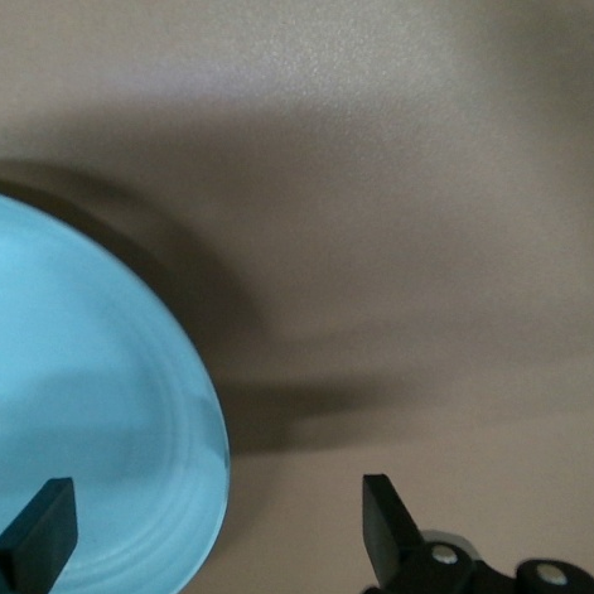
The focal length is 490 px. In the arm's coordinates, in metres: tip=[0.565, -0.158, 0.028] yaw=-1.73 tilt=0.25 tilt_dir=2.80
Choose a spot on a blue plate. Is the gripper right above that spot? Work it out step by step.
Blue plate: pixel (15, 360)
Where the gripper would land: (226, 442)
Gap right in the image: about -0.080 m
Gap up in the image: about 0.030 m
Image right, in the arm's axes = (cos(yaw), sin(yaw)) = (cos(-1.73), sin(-1.73)) = (-0.159, -0.987)
Image up, in the arm's axes = (-sin(yaw), cos(yaw)) = (0.987, -0.159)
Move = gap right * image right + gap up * image up = -0.080 * (-0.159, -0.987) + 0.030 * (0.987, -0.159) = (0.042, 0.074) m
Goal = tip + move = (0.565, -0.158) + (0.042, 0.074) = (0.607, -0.084) m
Distance to move = sqrt(0.042^2 + 0.074^2) = 0.085 m
Lined up (within 0.02 m)? 0.085 >= 0.02, so no
